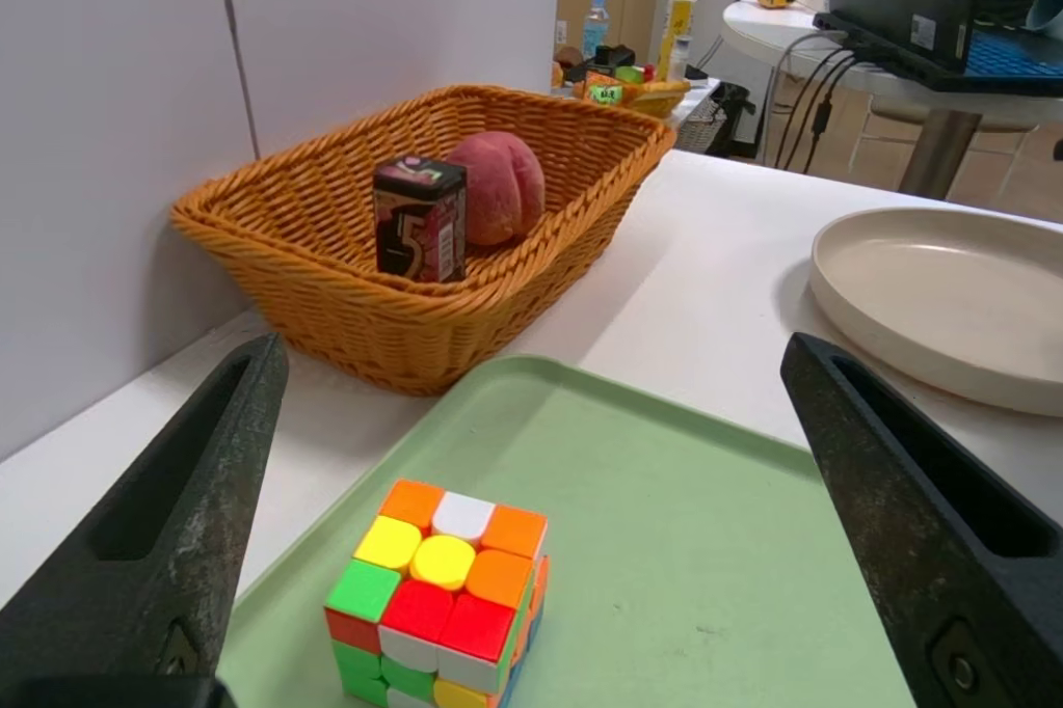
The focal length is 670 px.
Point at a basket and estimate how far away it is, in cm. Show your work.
Pixel: (280, 216)
Edges: (262, 311), (668, 149)
Apparent size = √((668 - 262)² + (311 - 149)²) = 437 px
Physical size ≈ 26.8 cm
Depth = focal length · physical size / apparent size = 670 · 26.8 / 437 = 41.1 cm
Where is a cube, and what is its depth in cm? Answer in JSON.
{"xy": [436, 595], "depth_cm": 20.0}
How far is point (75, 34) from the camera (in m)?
0.30
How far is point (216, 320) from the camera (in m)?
0.42
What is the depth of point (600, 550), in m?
0.28
